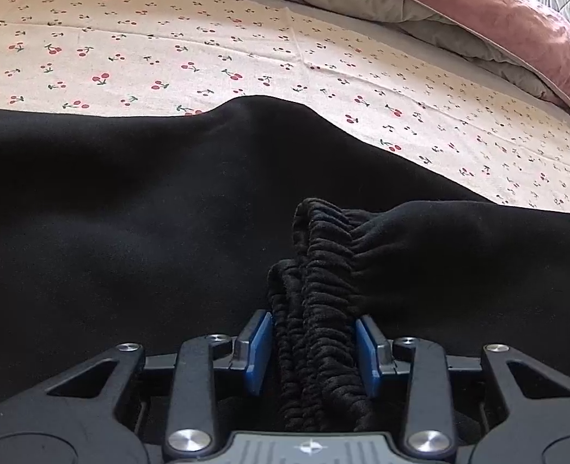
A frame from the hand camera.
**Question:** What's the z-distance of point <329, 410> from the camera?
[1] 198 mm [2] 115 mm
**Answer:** 2

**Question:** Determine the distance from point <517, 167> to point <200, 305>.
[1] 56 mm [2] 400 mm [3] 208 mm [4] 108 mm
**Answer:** 2

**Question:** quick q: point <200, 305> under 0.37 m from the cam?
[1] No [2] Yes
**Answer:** 2

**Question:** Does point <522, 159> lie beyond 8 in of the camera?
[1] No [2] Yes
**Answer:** 2

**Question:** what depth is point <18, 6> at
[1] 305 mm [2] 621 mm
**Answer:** 1

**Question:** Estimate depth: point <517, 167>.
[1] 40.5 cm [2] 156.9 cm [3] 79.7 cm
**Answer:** 1

